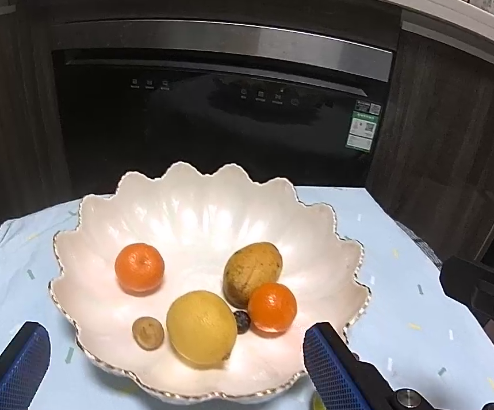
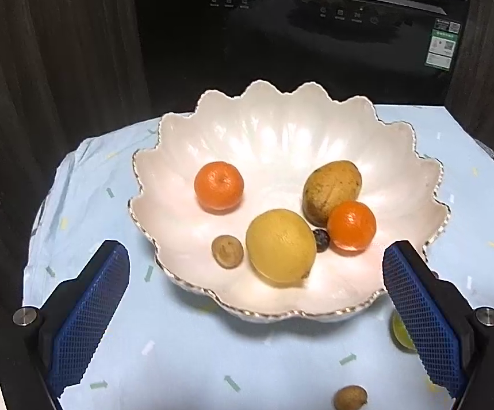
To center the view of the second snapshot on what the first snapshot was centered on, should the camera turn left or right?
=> right
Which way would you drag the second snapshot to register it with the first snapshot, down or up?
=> down
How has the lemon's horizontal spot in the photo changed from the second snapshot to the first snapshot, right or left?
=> left
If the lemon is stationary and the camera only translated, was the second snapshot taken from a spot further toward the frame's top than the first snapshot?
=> no
